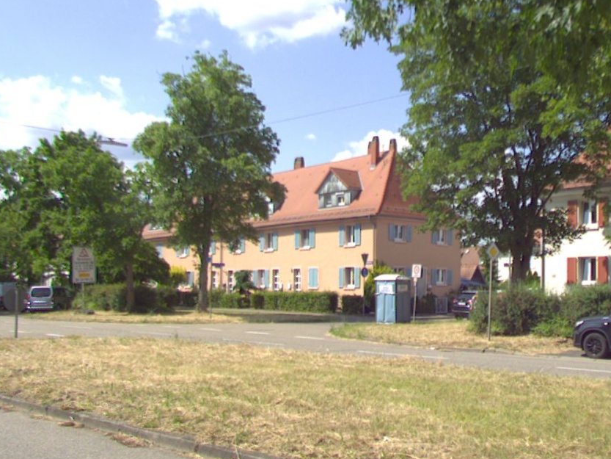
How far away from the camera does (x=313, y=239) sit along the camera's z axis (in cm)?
5231

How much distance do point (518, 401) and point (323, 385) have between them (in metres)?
2.86

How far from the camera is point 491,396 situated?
9128 millimetres

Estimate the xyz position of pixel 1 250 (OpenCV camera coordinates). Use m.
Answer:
(-27.04, 2.00, 69.73)

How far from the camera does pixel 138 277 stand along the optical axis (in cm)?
5178

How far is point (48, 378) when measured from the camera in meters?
11.9

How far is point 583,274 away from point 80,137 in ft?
138

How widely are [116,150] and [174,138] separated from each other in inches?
284

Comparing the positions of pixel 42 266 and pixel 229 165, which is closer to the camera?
pixel 229 165

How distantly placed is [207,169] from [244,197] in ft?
8.79

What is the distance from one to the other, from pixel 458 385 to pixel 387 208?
3862 centimetres

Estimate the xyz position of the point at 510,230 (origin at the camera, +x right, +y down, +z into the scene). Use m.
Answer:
(8.19, 0.03, 28.47)

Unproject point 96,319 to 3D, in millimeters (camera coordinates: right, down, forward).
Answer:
(-12794, 5447, 47199)

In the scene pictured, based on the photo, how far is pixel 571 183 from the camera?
84.0ft

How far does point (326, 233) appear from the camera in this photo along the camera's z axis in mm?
51161

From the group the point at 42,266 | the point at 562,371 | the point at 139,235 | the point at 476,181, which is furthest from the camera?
the point at 42,266

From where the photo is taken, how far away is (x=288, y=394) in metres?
9.45

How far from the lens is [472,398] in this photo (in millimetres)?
8984

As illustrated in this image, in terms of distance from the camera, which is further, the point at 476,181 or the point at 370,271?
the point at 370,271

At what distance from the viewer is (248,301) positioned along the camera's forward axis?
5677 cm

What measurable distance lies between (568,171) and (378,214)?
20459 millimetres

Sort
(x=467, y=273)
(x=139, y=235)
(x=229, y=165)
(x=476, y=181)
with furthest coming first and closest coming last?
(x=467, y=273) → (x=139, y=235) → (x=229, y=165) → (x=476, y=181)

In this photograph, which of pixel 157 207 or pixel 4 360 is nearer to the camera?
pixel 4 360
